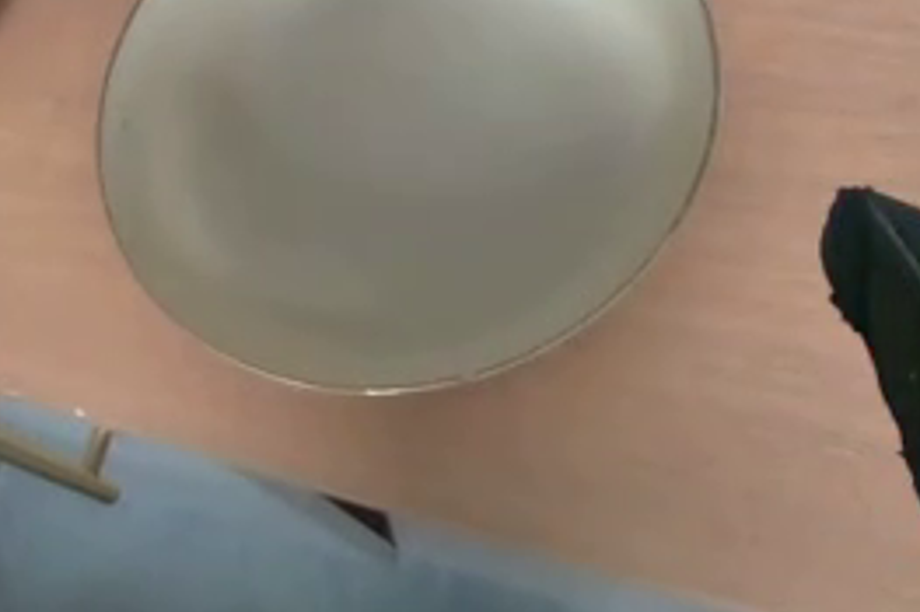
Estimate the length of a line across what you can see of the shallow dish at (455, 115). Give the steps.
True span: about 13.7 cm
Endpoints: (99, 115), (715, 115)
Span in the image = 715 - 99 = 616 px
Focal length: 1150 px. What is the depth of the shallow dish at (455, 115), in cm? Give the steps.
Distance from the camera = focal length * true span / span in the image = 1150 * 13.7 / 616 = 25.6 cm
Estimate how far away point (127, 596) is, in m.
1.035
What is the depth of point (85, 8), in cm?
29.2
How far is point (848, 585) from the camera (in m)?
0.208
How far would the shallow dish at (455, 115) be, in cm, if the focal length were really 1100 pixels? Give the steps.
Distance from the camera = focal length * true span / span in the image = 1100 * 13.7 / 616 = 24.5 cm
